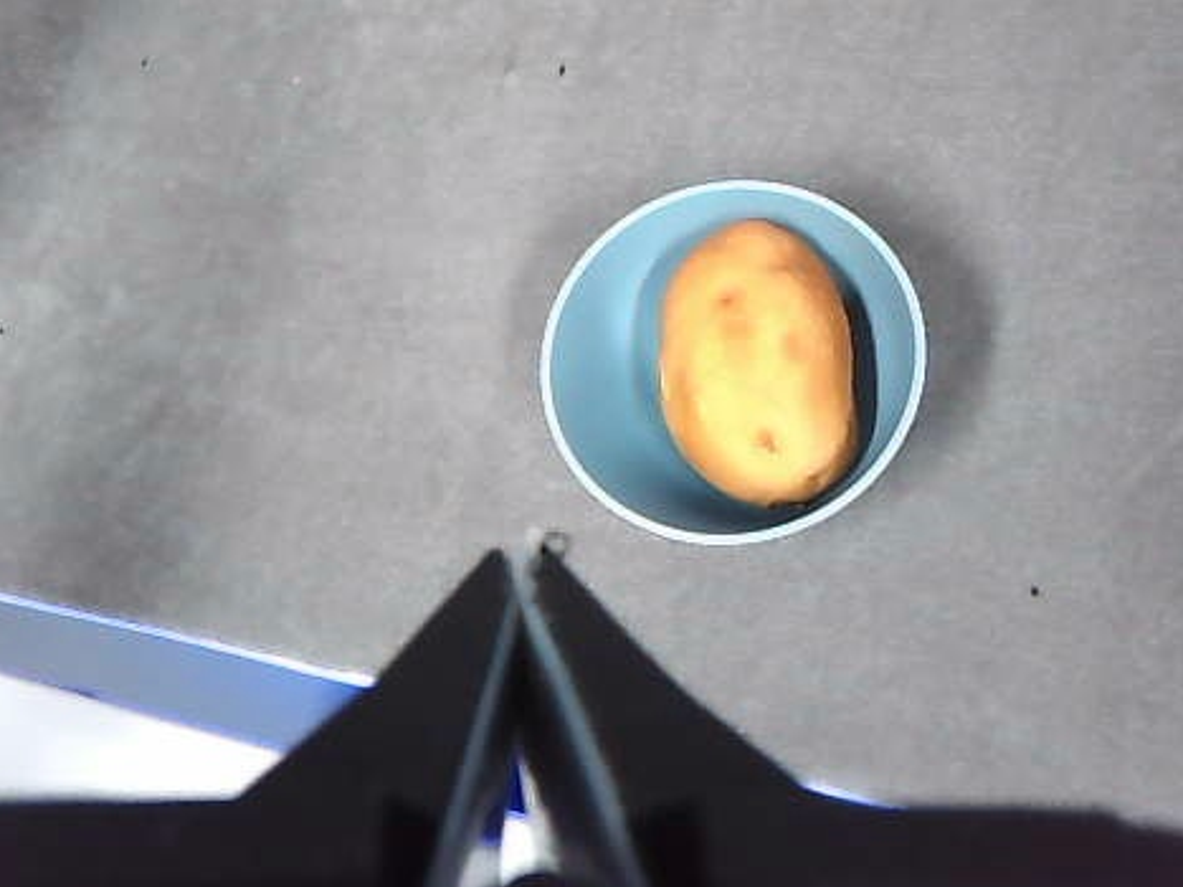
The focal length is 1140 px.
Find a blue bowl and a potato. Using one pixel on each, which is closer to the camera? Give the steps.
Blue bowl: pixel (596, 371), depth ≈ 39.7 cm
Potato: pixel (761, 416), depth ≈ 35.0 cm
Comparison: 35.0 < 39.7
Closer: potato
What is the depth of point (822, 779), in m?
0.37
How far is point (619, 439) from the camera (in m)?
0.39
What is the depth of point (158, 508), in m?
0.47
